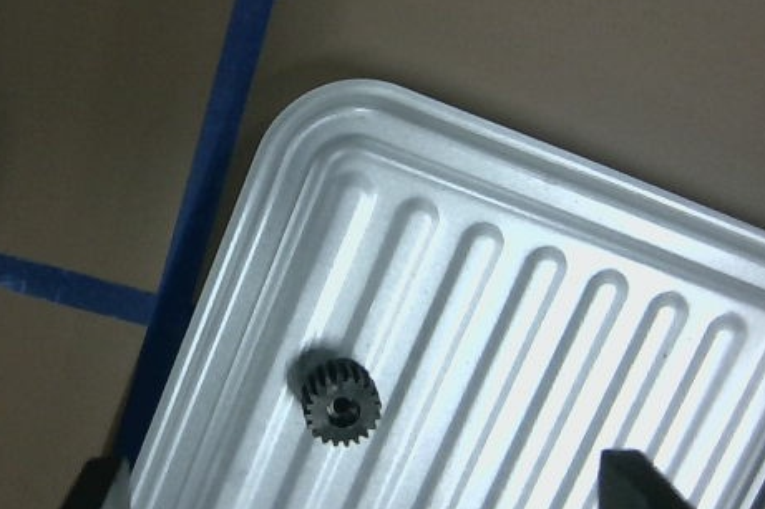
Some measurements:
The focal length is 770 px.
Measured along the approach axis, the fingertips are short of the little bearing gear at column 341, row 400 by 54 millimeters.
The TCP must translate sideways to align with the little bearing gear at column 341, row 400, by 1 millimeter to the left.
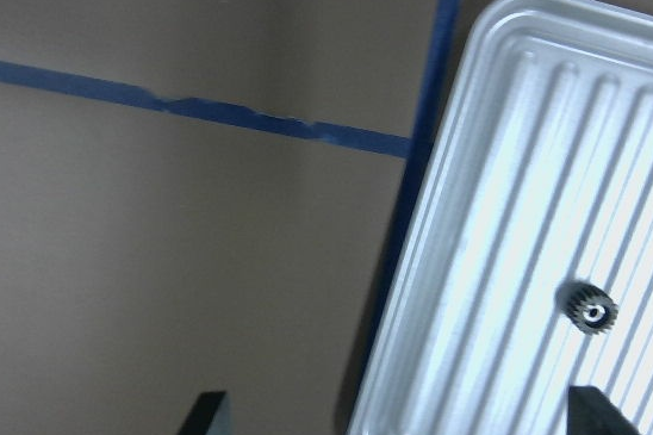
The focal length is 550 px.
Measured along the approach axis, the fingertips are short of the little bearing gear by 106 millimeters.
The TCP must translate sideways to align with the little bearing gear, by 100 millimeters to the right.
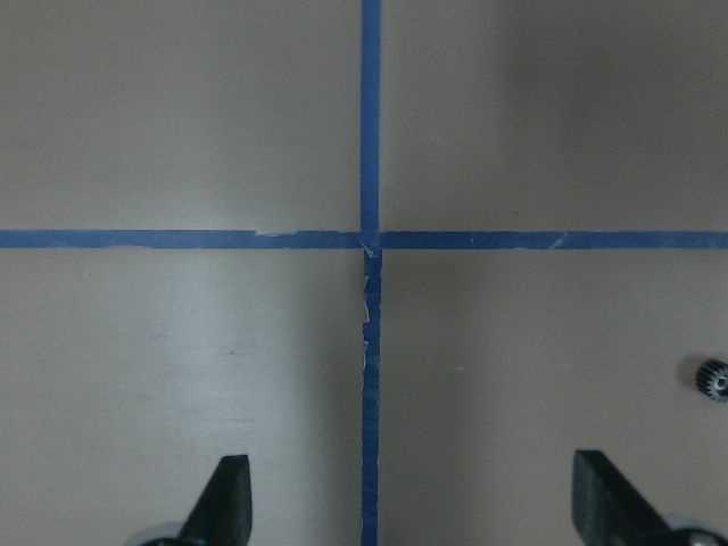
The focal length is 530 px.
Measured along the approach axis, the fingertips are short of the little bearing gear by 137 millimeters.
The TCP must translate sideways to align with the little bearing gear, by 178 millimeters to the right.
